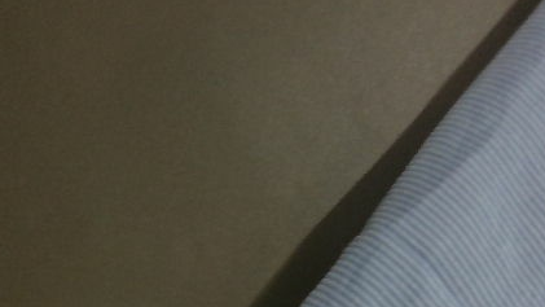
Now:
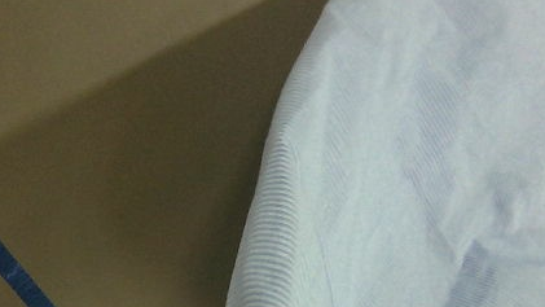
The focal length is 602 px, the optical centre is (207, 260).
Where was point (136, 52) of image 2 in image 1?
[231, 193]
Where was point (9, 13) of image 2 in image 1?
[30, 170]
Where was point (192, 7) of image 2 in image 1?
[309, 110]
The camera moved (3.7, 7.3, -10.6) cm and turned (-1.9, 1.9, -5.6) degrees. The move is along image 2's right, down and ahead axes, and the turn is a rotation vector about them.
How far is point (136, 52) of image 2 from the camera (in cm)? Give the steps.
Same point in image 1: (231, 193)
Lens distortion: small
With the camera's turn undone = (231, 193) rotated by (1.9, -1.9, 5.6) degrees = (219, 175)
Disparity in y = 175 - 52 = 123 px
Pixels from centre = 175 - 260 = -85 px
Depth = (focal length * move down - pixels from centre * move ahead) / disparity = (602 * 7.3 - (-85) * (-10.6)) / 123 = (4394.6 - 901) / 123 = 3493.6 / 123 = 28.4 cm
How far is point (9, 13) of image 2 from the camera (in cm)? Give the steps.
Same point in image 1: (30, 170)
Lens distortion: small
With the camera's turn undone = (30, 170) rotated by (1.9, -1.9, 5.6) degrees = (18, 130)
Disparity in y = 130 - 13 = 117 px
Pixels from centre = 130 - 260 = -130 px
Depth = (focal length * move down - pixels from centre * move ahead) / disparity = (602 * 7.3 - (-130) * (-10.6)) / 117 = (4394.6 - 1378) / 117 = 3016.6 / 117 = 25.8 cm
